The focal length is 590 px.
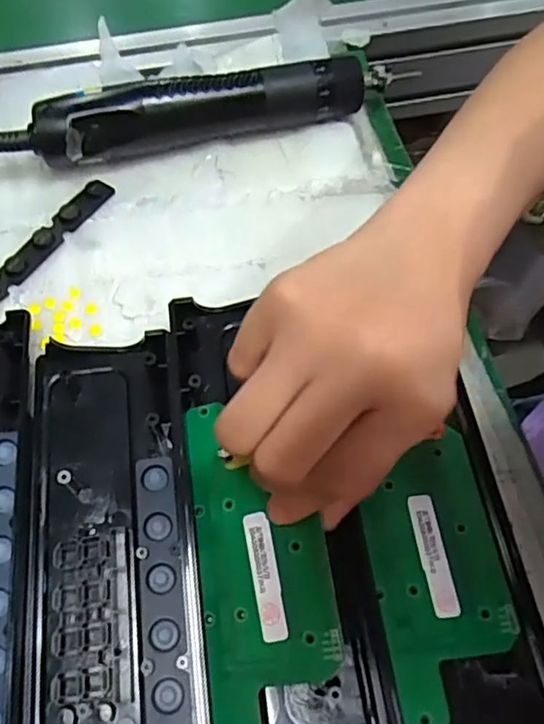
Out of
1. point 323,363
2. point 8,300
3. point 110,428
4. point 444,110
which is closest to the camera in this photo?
point 323,363

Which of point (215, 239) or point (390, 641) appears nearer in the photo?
point (390, 641)

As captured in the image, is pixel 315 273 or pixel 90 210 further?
pixel 90 210

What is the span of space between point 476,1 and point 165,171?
0.271 metres

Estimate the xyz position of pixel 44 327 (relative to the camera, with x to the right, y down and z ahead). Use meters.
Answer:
(-0.121, -0.018, 0.301)

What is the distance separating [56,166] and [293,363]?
22.9 centimetres

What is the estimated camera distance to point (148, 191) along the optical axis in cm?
34.6

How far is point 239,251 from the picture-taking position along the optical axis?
1.083ft

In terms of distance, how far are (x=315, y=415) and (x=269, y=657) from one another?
0.327 feet

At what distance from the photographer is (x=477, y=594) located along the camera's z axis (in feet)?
0.796

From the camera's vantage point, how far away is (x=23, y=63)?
1.350 ft

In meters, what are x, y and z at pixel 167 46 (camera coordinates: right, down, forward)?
(-0.076, -0.222, 0.414)

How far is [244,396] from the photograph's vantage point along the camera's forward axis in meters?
0.201

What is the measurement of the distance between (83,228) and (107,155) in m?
0.050

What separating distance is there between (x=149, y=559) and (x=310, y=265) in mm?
140

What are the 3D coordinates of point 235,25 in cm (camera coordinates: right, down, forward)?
(-2.8, -24.1, 42.5)

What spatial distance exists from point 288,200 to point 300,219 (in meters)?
0.014

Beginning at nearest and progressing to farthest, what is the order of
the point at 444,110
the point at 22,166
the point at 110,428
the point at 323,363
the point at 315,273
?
the point at 323,363, the point at 315,273, the point at 110,428, the point at 22,166, the point at 444,110

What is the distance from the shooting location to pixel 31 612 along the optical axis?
0.773 ft

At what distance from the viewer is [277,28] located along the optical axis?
0.416 meters

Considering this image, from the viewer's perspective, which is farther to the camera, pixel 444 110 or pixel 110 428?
pixel 444 110

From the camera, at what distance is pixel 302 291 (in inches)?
8.08

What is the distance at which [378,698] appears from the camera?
22.8 centimetres
